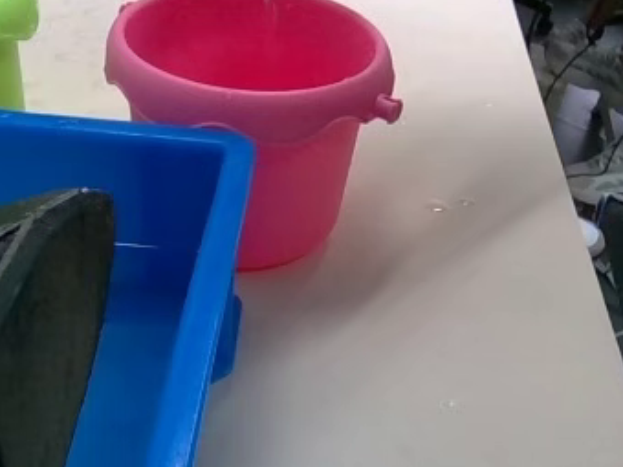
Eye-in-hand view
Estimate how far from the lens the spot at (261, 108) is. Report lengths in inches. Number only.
10.4
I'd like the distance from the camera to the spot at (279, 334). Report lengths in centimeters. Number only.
29.1
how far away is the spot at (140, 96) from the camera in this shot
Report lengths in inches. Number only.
10.7
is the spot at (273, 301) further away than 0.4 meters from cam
no
